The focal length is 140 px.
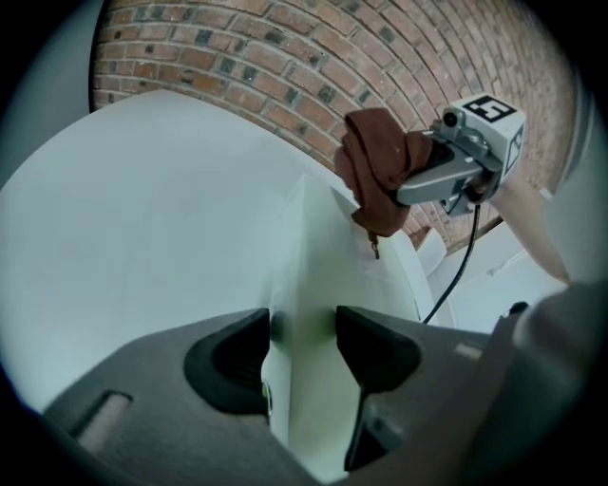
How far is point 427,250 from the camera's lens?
2.230ft

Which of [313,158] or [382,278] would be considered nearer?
[382,278]

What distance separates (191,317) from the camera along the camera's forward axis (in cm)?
9.1

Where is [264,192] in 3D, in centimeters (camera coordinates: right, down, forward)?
(-5.9, -7.4, 21.4)

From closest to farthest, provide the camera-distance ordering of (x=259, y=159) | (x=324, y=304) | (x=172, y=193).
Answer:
(x=324, y=304) < (x=172, y=193) < (x=259, y=159)

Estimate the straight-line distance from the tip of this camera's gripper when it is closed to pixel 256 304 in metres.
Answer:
0.057

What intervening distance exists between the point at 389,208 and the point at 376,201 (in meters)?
0.017

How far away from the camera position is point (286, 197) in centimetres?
23.5

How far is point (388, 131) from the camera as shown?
0.091 meters

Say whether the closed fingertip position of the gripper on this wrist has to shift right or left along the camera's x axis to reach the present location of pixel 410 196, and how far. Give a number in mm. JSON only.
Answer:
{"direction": "right", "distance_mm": 89}

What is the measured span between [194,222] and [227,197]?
0.184 ft

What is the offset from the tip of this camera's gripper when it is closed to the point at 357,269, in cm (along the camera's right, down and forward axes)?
(4.4, -2.5, 1.9)

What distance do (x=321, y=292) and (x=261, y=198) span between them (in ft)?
0.527

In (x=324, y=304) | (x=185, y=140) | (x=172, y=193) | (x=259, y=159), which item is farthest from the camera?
(x=259, y=159)

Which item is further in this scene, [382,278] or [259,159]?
[259,159]

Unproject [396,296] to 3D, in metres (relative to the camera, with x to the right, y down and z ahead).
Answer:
(0.109, 0.067, 0.144)

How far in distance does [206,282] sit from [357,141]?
0.178 m

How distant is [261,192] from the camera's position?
21.0 centimetres

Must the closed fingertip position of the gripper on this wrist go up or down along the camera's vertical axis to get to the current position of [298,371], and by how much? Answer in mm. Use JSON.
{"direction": "down", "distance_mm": 25}

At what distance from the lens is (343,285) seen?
11.4 centimetres

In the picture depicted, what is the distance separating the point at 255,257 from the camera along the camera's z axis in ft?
0.501

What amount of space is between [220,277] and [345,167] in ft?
0.506

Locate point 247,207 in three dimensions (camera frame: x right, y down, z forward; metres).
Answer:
(-0.073, -0.042, 0.180)

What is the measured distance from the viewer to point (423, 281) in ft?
1.728

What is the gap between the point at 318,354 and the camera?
77mm

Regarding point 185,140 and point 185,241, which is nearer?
point 185,241

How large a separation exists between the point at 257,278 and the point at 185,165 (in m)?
0.180
